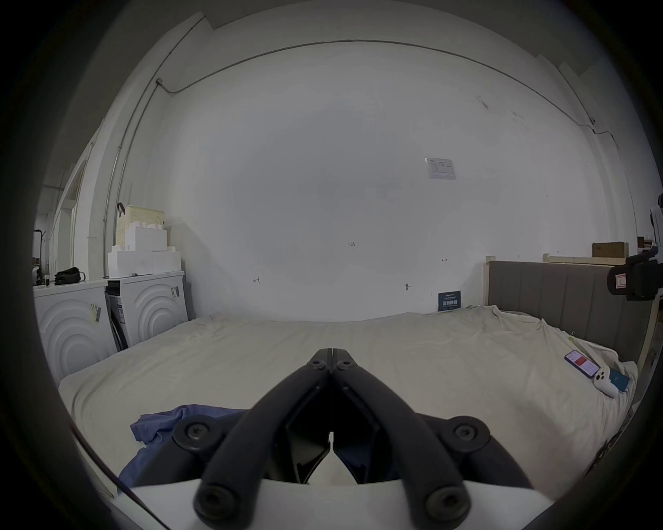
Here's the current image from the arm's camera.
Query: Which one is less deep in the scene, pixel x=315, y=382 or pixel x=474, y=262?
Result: pixel x=315, y=382
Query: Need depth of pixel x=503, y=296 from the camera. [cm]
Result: approximately 84.6 cm
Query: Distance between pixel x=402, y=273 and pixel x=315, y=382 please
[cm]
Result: approximately 118.3 cm
